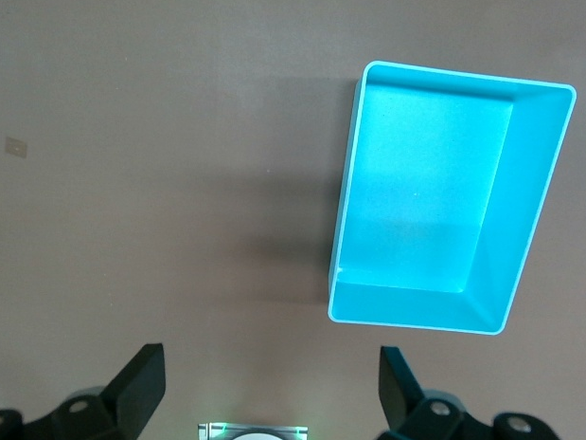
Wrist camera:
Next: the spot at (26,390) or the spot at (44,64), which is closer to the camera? spot at (44,64)
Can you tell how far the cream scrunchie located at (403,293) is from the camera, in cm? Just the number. can't see any cream scrunchie
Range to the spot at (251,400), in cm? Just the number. 64
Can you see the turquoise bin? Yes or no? yes
